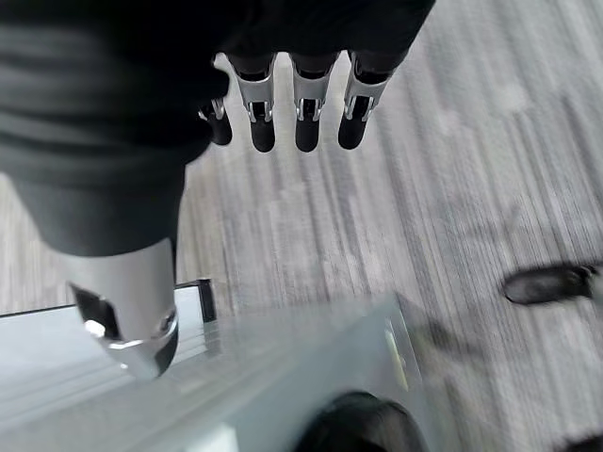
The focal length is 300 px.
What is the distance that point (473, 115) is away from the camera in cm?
56.2

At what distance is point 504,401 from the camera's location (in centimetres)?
51.7

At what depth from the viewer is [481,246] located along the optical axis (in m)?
0.545

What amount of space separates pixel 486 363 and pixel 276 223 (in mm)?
531

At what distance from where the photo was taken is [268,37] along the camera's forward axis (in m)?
0.070

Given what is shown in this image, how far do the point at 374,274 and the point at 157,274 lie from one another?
0.617 m

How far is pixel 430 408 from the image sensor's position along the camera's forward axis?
57.4cm

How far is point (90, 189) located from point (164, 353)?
5.0 cm

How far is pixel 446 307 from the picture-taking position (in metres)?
0.569

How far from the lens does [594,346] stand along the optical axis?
1.511 feet

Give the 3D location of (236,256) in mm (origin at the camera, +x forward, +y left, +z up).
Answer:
(852, 148, -50)

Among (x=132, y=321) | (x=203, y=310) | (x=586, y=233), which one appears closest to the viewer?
(x=132, y=321)

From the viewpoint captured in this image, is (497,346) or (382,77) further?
(497,346)

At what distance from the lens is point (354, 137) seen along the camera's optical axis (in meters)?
0.173

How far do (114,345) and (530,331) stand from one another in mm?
639

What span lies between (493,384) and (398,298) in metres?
0.210

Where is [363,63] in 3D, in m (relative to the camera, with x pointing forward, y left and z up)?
(0.111, -0.028, 0.065)

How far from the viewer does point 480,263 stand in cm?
54.5

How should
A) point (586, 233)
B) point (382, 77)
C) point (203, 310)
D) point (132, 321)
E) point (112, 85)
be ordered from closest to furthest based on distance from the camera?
point (112, 85) < point (132, 321) < point (382, 77) < point (586, 233) < point (203, 310)

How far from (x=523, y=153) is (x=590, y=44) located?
20.0 cm

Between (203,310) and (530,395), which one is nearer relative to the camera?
(530,395)

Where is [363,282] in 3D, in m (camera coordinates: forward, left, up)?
(0.656, -0.167, -0.094)

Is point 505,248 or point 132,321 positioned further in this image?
point 505,248
